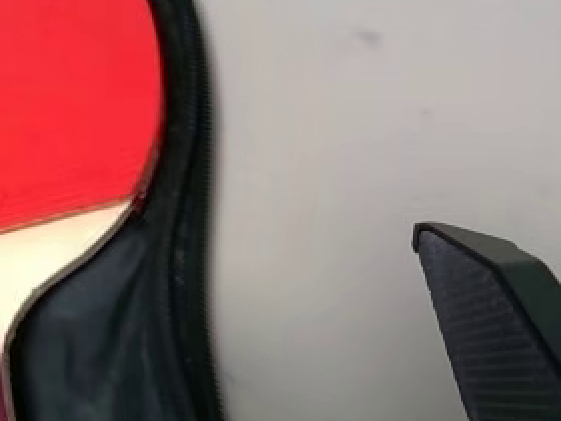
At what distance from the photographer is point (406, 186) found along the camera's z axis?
217 mm

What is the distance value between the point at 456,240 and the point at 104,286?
10.5 centimetres

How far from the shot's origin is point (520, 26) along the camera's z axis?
0.233 m

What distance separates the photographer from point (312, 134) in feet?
0.724

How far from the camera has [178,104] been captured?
0.214 metres

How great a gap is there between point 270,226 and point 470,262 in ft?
0.333

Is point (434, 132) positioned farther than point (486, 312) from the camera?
Yes

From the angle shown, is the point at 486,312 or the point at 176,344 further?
the point at 176,344

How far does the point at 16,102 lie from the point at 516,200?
136 mm

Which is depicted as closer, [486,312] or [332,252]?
[486,312]

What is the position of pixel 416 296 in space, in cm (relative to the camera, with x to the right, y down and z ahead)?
(3.5, 2.2, 20.7)

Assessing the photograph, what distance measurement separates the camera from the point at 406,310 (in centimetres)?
20.6

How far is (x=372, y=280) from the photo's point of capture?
8.20 inches

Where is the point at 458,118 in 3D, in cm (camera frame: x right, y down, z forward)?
(4.9, -2.5, 22.3)

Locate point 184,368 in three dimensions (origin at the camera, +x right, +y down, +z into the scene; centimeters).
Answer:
(-2.4, 3.9, 19.3)

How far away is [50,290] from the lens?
196 mm

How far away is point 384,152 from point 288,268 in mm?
42

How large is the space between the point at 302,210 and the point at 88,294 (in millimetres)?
61

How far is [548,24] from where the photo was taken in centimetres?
23.4

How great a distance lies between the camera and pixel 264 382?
0.653 feet

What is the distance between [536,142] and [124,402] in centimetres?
13.0
